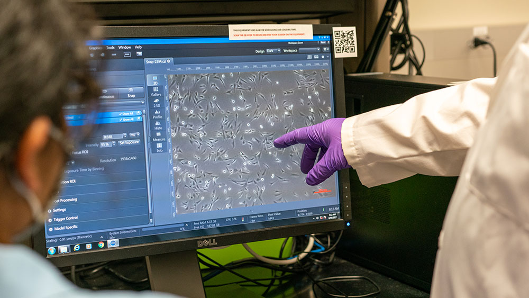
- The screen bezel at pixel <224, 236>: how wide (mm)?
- 525 millimeters
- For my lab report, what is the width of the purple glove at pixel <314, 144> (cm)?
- 9.5 centimeters
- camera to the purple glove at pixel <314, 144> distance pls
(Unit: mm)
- 1159 millimeters
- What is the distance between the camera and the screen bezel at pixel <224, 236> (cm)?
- 112.6 centimeters
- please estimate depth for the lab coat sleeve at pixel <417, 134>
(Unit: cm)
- 109.2 centimeters
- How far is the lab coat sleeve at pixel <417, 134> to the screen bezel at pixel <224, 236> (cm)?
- 32.1 centimeters
